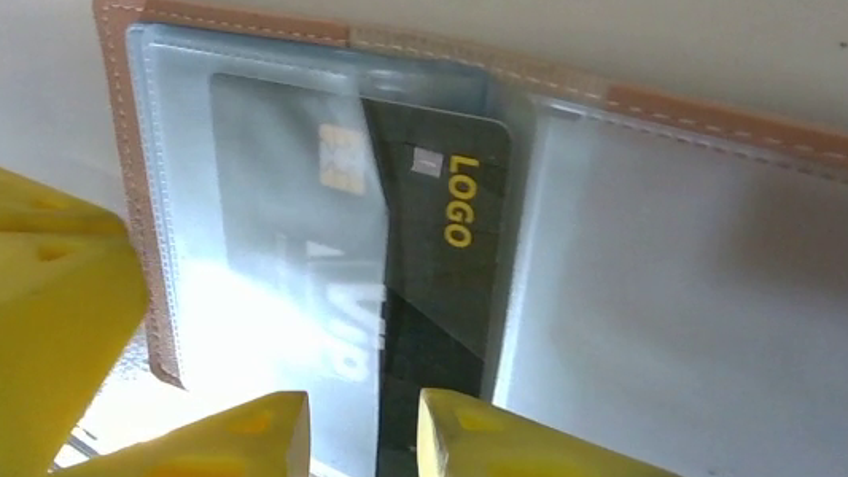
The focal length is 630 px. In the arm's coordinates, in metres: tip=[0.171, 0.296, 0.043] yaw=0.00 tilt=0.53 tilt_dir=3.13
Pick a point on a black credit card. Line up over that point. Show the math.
Black credit card: pixel (325, 174)
Going straight down, the gripper lands at: (417, 354)
Error right in the image ≈ -0.018 m
Error up in the image ≈ 0.031 m
Image right, in the arm's axes = (cos(yaw), sin(yaw)) = (cos(0.00), sin(0.00)) = (1.000, 0.000)
Image up, in the arm's axes = (-sin(yaw), cos(yaw)) = (0.000, 1.000)
Move = error right × image right + error up × image up = -0.018 × (1.000, 0.000) + 0.031 × (0.000, 1.000) = (-0.018, 0.031) m
New position = tip + move = (0.171, 0.296) + (-0.018, 0.031) = (0.153, 0.327) m
Distance to move = √((-0.018)² + 0.031²) = 0.036 m
Lined up before moving (within 0.02 m)? 0.036 ≥ 0.02, so no
